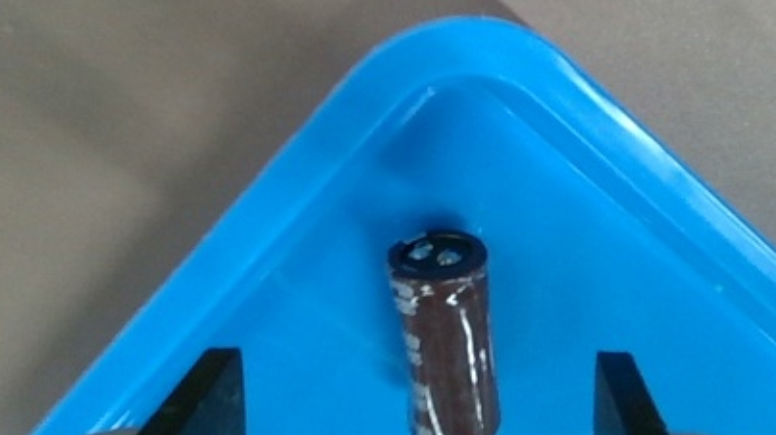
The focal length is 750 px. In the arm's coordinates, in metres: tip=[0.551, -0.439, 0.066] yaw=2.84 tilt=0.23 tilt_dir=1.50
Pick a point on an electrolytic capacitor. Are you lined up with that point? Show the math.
Electrolytic capacitor: pixel (443, 341)
Going straight down, the gripper lands at: (418, 304)
Offset right in the image ≈ 0.007 m
Offset up in the image ≈ -0.012 m
Image right, in the arm's axes = (cos(yaw), sin(yaw)) = (cos(2.84), sin(2.84)) = (-0.955, 0.297)
Image up, in the arm's axes = (-sin(yaw), cos(yaw)) = (-0.297, -0.955)
Move = offset right * image right + offset up * image up = 0.007 * (-0.955, 0.297) + (-0.012) * (-0.297, -0.955) = (-0.003, 0.014) m
Goal = tip + move = (0.551, -0.439) + (-0.003, 0.014) = (0.548, -0.425) m
Length of the move = sqrt((-0.003)^2 + 0.014^2) = 0.014 m
Lined up (within 0.02 m)? 0.014 < 0.02, so yes
